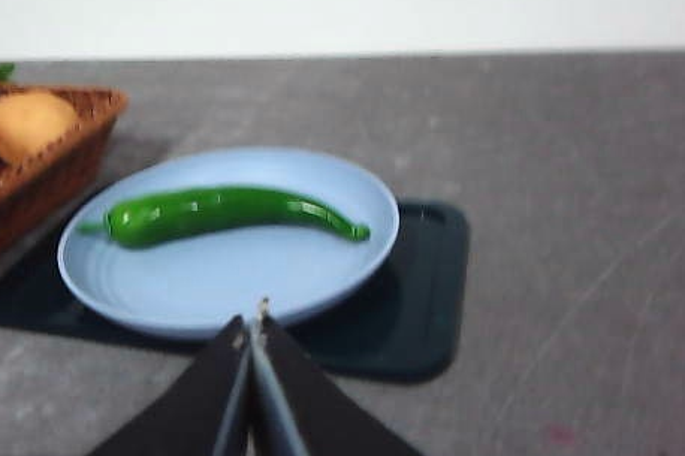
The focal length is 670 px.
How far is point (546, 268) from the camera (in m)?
0.377
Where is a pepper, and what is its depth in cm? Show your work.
Position in the image: (147, 220)
Endpoints: (103, 219), (338, 212)
Apparent size = √((338 - 103)² + (219 - 212)²) = 235 px
Physical size ≈ 14.5 cm
Depth = focal length · physical size / apparent size = 670 · 14.5 / 235 = 41.3 cm
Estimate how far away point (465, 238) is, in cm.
40.5
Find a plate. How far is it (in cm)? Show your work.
Position in the image: (181, 287)
Endpoints: (59, 269), (396, 213)
Apparent size = √((396 - 59)² + (269 - 213)²) = 342 px
Physical size ≈ 19.2 cm
Depth = focal length · physical size / apparent size = 670 · 19.2 / 342 = 37.6 cm
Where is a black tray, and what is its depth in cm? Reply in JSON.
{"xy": [394, 331], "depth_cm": 33.9}
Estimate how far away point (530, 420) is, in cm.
28.7
